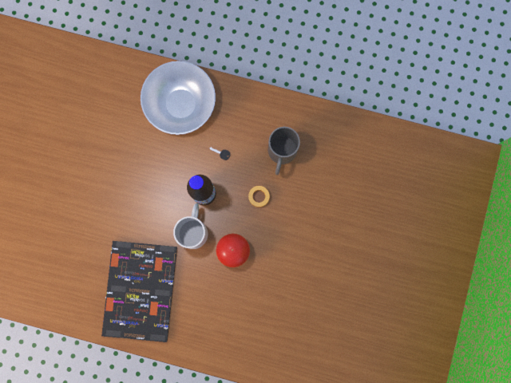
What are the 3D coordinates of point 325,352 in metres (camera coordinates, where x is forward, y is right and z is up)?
(1.669, 0.171, -0.393)

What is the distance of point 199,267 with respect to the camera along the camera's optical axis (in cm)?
169.1

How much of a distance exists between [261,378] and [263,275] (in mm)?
249

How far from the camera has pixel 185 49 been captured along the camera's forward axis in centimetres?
262.8

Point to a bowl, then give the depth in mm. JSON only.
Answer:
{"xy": [177, 97], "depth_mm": 1734}

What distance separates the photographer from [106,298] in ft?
5.48

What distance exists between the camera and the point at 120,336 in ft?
5.45

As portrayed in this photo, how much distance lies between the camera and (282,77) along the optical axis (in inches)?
102.98

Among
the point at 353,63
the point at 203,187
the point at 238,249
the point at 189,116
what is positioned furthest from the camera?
the point at 353,63

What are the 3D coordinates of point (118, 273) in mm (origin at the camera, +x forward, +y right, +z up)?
(1676, -336, -201)

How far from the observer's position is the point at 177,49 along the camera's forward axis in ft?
8.62

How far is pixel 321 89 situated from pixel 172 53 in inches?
23.15

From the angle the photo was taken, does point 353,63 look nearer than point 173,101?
No

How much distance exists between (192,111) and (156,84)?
0.11 metres

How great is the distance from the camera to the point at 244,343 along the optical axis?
5.483ft

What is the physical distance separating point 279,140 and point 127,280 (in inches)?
20.20

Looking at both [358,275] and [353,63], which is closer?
[358,275]

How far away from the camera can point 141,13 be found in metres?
2.64
